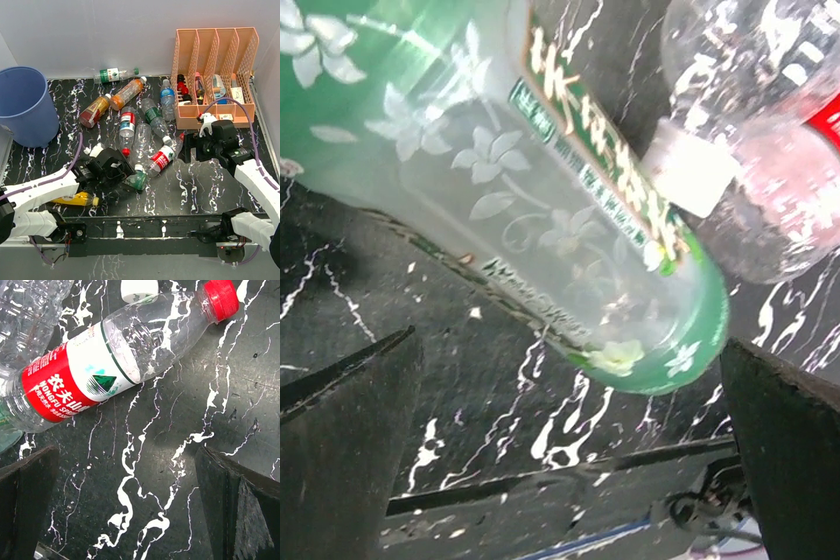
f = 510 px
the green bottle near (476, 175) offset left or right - 1.8 cm to the left
